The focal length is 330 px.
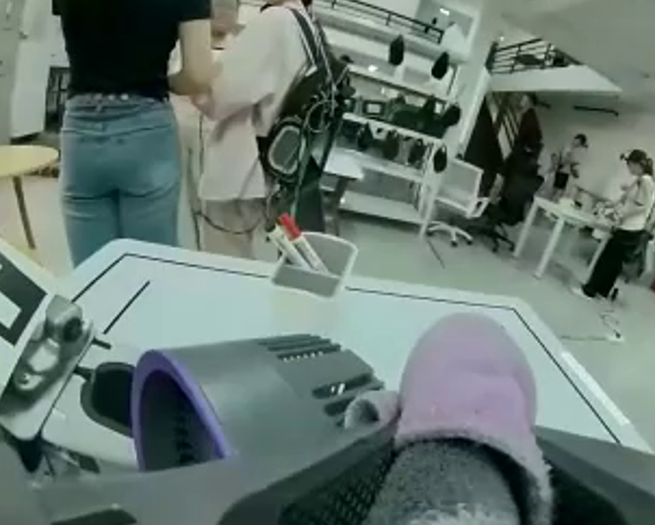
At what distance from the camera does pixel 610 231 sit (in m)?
2.565

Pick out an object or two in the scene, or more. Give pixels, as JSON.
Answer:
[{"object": "bunched purple cloth", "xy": [465, 395]}]

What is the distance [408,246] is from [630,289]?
310.0 centimetres

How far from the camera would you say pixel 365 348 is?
1.441 ft

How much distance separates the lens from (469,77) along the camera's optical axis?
3167 millimetres

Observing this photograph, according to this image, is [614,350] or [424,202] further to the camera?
[424,202]

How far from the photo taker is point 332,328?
0.453 metres

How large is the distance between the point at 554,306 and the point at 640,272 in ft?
8.615

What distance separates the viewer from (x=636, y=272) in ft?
10.777

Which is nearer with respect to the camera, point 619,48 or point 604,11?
point 604,11

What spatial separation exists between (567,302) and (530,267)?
2.454 ft

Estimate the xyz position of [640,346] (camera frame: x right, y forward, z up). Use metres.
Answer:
(2.526, 1.835, -0.740)

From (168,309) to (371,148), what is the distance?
315.4 centimetres

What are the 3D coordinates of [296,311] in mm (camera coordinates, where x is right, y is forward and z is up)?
(-41, 434, -62)

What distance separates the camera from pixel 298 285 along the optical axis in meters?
0.468

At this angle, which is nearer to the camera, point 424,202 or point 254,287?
point 254,287

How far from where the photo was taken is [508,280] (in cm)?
271.1

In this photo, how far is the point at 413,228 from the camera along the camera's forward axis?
11.798ft
